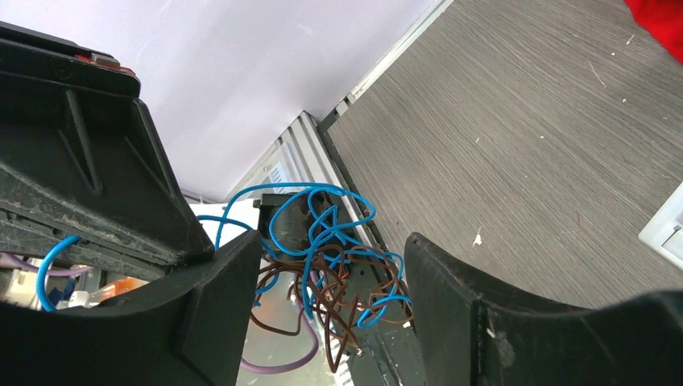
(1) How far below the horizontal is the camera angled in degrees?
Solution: about 44°
